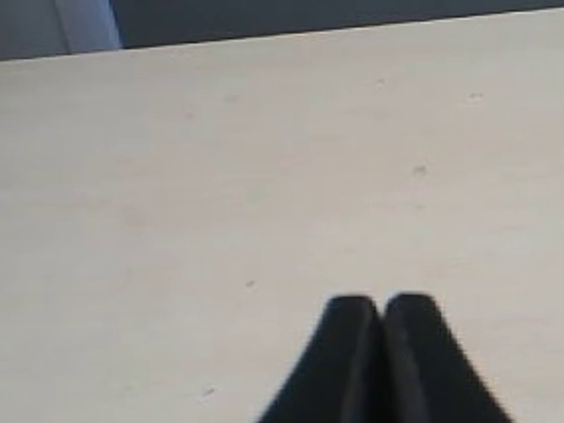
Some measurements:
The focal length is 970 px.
**Question:** Which is nearer to us in this shot, point (x=16, y=210) or point (x=357, y=344)? Use a full sentence.
**Answer:** Point (x=16, y=210) and point (x=357, y=344) differ in depth, and the closer of them is point (x=357, y=344).

**Question:** Compute the depth of point (x=107, y=236) in camera coordinates. A rough figure will do. Use a full sentence.
**Answer:** From the viewpoint of this photo, point (x=107, y=236) is 0.53m away.

**Question:** Which has more distance from the camera: point (x=54, y=4) or point (x=444, y=93)? Use a full sentence.
**Answer:** Of point (x=444, y=93) and point (x=54, y=4), the more remote from the camera is point (x=54, y=4).

**Question:** What's the depth of point (x=376, y=360) in this frame? A rough figure will do. Use a full sentence.
**Answer:** The range from the camera to point (x=376, y=360) is 0.10m.

**Question:** What's the distance from my viewpoint to point (x=272, y=145)? A rough figure will do. Use a full sentence.
**Answer:** The z-distance from the camera to point (x=272, y=145) is 0.58m.

**Question:** how far between point (x=16, y=210) and point (x=376, y=360)
A rough figure will do. Use a full sentence.
**Answer:** Going straight from point (x=16, y=210) to point (x=376, y=360) covers 0.49m.

**Question:** In the actual world, point (x=107, y=236) is how far from point (x=54, y=4)? A rough figure will do. Use a full sentence.
**Answer:** The direct distance between point (x=107, y=236) and point (x=54, y=4) works out to 0.59m.

